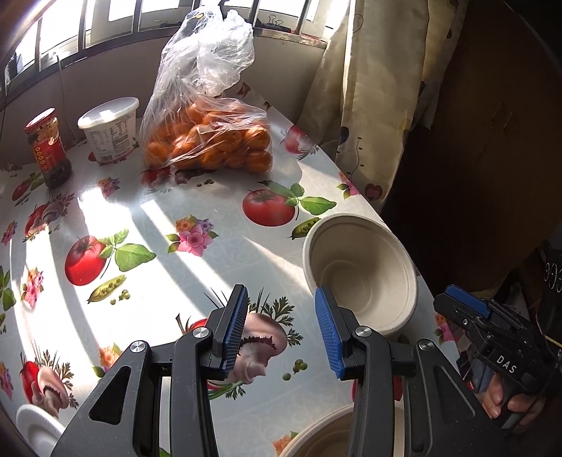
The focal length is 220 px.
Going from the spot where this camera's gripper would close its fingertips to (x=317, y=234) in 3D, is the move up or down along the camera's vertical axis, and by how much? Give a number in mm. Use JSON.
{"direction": "up", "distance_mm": 37}

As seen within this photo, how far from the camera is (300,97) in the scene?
1.814 ft

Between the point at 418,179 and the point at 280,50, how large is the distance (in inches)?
27.89

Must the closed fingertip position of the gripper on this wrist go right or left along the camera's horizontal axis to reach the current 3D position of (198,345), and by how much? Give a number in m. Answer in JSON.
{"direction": "left", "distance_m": 0.030}

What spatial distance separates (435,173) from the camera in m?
0.669

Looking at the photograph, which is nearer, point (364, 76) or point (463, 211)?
point (364, 76)

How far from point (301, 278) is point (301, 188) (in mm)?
147

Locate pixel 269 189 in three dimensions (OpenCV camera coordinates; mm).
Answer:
(-14, -66, 301)

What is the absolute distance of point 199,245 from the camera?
0.224 meters

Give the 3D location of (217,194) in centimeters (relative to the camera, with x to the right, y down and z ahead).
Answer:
(-8.2, -5.5, 27.4)

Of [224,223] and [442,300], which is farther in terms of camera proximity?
[224,223]

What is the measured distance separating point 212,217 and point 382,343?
0.746 ft

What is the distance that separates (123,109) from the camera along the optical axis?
225 millimetres

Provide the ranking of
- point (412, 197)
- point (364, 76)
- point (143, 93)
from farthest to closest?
point (412, 197)
point (143, 93)
point (364, 76)

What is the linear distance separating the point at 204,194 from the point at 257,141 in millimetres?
106

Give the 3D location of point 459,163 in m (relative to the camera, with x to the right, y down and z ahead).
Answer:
(0.681, -0.275, 0.573)

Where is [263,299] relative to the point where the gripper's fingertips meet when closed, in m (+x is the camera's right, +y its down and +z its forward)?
(-0.015, 0.027, 0.073)

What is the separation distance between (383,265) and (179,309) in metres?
0.223

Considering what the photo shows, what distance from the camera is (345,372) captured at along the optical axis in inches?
2.56

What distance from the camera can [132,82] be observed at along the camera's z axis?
31.1cm

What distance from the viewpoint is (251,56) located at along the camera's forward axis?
0.549ft

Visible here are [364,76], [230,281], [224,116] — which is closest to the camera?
[230,281]

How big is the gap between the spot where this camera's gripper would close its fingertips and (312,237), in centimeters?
7.8

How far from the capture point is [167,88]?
21.3 cm

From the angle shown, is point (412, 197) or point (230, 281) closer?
point (230, 281)

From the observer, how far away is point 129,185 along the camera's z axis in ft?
0.830

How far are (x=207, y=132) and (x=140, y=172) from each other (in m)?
0.123
